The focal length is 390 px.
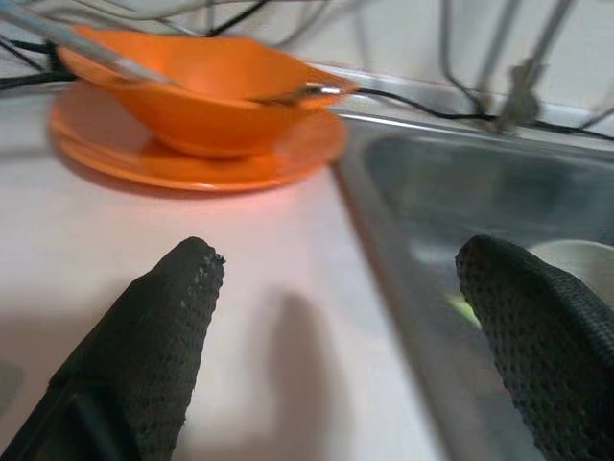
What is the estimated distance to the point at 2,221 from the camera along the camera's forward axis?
190 millimetres

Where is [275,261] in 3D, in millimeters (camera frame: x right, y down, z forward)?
(-18, 14, 202)

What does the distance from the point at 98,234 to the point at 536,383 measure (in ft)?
0.634

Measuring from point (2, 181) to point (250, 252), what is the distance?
0.480 feet

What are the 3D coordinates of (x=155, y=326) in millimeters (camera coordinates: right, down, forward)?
(-26, 15, 65)

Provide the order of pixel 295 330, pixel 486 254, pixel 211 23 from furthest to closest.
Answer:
pixel 211 23 → pixel 295 330 → pixel 486 254

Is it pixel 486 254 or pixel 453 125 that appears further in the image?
pixel 453 125

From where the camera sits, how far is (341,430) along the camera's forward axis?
13.3 cm

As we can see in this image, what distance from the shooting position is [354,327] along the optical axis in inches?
6.83

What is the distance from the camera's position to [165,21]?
1.389 ft

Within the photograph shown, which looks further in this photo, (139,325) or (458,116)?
(458,116)

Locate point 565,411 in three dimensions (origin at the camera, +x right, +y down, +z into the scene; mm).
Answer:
(41, 28, 63)

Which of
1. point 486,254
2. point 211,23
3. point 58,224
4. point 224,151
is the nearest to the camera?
point 486,254

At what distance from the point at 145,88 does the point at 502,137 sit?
427mm

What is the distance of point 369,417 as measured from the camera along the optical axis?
13.9 centimetres

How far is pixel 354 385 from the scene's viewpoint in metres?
0.149

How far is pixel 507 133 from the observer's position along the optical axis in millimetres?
491

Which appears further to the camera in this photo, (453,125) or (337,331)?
(453,125)

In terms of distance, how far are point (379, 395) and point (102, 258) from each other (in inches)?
5.35

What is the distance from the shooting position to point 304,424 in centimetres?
13.2

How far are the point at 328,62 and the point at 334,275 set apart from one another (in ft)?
1.215

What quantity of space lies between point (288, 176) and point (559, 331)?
211 mm

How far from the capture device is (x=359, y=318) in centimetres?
17.9
